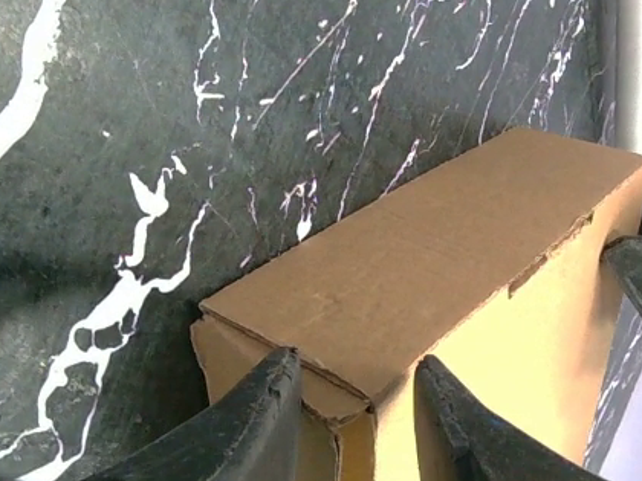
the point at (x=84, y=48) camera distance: 13.8 cm
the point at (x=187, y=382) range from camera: 18.6 cm
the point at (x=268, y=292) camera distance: 18.2 cm
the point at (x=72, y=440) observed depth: 16.2 cm
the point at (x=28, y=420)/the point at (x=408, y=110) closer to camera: The point at (x=28, y=420)
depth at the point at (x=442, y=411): 10.3 cm
